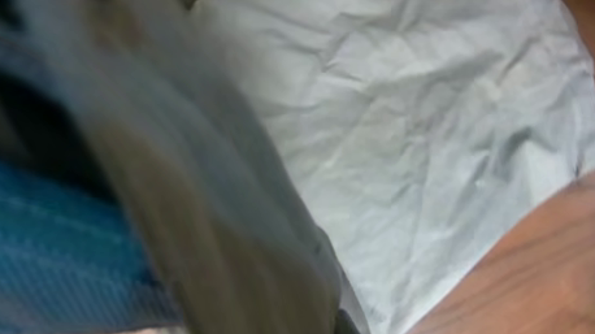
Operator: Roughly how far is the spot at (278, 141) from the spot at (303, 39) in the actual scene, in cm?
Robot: ~6.7 cm
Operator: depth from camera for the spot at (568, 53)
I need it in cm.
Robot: ~32.6 cm
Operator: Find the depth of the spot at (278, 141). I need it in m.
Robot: ~0.277 m
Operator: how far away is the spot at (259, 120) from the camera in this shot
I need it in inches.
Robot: ~10.7 in
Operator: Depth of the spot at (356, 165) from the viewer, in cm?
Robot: ~29.1 cm
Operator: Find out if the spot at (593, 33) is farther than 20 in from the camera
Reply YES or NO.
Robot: NO
